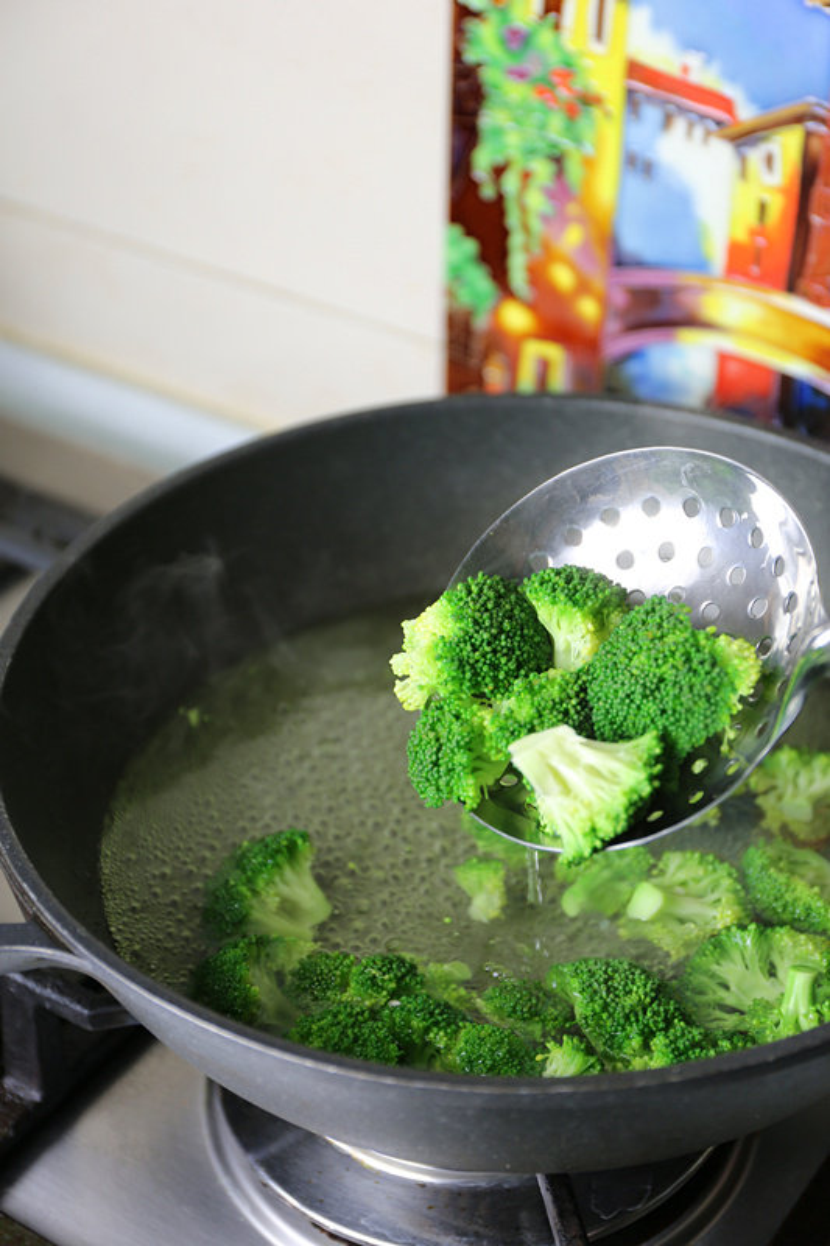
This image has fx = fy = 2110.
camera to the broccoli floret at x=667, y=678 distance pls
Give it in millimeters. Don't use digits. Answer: Five hundred seventy-six millimetres
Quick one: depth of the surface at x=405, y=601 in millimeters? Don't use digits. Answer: Seven hundred sixty-nine millimetres
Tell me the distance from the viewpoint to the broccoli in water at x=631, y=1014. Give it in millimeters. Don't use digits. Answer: Five hundred ninety-eight millimetres
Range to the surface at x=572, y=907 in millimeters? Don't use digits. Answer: Six hundred fifty-five millimetres
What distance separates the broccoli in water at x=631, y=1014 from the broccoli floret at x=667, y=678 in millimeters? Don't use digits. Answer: Ninety-nine millimetres
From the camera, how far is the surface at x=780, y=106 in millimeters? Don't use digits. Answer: Six hundred sixty-six millimetres
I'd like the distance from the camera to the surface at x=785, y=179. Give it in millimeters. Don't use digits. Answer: Six hundred seventy-eight millimetres
